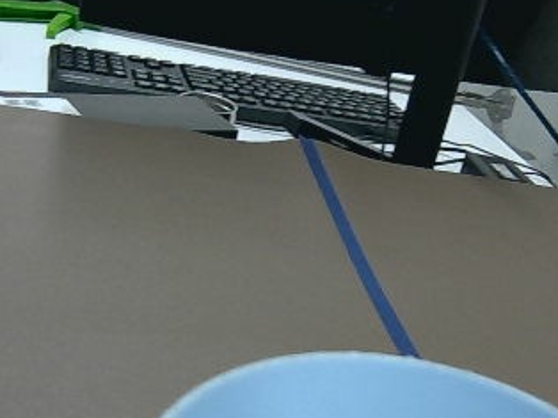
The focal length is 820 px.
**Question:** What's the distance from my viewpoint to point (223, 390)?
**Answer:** 0.177 m

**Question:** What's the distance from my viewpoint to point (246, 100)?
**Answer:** 0.919 m

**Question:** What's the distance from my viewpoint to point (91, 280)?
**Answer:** 0.368 m

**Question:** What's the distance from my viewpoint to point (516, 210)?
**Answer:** 0.565 m

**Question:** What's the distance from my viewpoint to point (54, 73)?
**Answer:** 0.867 m

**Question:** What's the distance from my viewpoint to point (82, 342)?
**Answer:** 0.325 m

